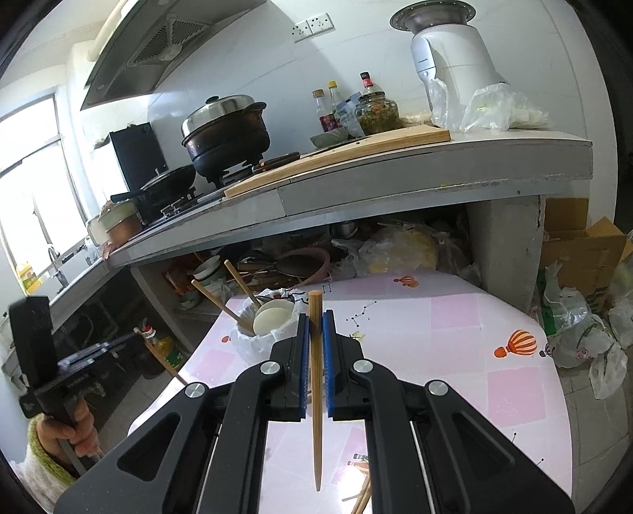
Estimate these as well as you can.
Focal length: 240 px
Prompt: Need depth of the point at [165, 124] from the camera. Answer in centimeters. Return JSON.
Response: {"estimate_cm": 105.4}

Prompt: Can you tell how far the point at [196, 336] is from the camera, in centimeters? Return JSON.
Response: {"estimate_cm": 120.0}

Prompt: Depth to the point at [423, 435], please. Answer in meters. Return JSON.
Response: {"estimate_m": 0.053}

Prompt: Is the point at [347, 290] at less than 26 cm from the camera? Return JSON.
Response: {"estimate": false}

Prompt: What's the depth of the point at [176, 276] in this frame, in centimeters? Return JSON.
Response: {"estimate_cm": 111.7}

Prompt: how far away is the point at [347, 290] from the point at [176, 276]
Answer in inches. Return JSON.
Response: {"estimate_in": 37.8}

